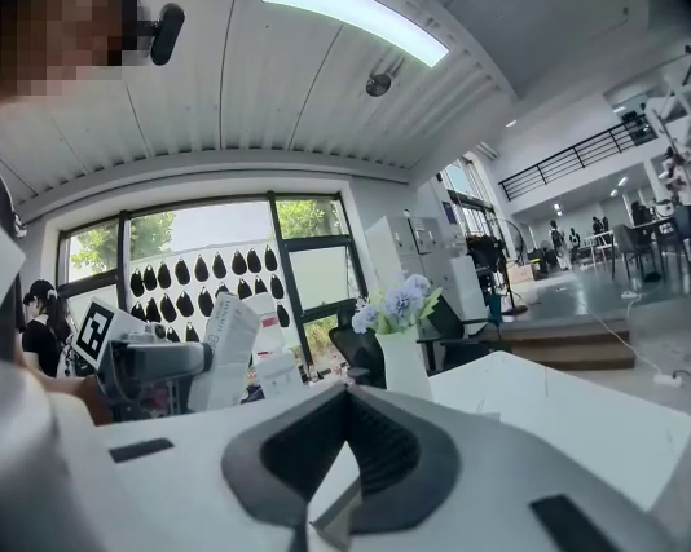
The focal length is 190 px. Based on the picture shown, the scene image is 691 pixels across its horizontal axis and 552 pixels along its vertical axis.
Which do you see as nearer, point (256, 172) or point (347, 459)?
point (347, 459)

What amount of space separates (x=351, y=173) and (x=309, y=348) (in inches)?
88.41

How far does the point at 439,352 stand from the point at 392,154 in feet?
8.62

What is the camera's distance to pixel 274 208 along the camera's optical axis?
7.128 feet

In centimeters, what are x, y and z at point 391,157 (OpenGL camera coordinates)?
(64.8, 172.4, -257.2)

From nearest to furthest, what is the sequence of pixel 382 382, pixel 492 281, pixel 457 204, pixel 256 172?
1. pixel 382 382
2. pixel 256 172
3. pixel 492 281
4. pixel 457 204

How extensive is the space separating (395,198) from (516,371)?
8.985ft

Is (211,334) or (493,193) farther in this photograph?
(493,193)

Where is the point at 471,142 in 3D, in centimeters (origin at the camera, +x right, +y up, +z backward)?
(158.9, 174.0, -200.1)

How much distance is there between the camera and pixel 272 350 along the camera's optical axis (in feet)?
4.53

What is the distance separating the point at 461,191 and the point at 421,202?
250.1cm

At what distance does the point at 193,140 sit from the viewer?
139.0 centimetres

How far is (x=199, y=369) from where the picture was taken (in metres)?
0.12

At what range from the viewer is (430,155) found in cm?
255.1

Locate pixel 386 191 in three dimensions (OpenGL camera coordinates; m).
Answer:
(0.585, 1.232, -2.723)

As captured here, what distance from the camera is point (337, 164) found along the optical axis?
230.1 cm

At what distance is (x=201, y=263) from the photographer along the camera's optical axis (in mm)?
1755

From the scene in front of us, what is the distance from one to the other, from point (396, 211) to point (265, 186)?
5.746ft

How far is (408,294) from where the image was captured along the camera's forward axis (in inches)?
12.43

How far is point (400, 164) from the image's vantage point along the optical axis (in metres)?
2.80

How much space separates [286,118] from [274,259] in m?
1.45

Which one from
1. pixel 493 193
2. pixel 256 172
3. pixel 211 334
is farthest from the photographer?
pixel 493 193
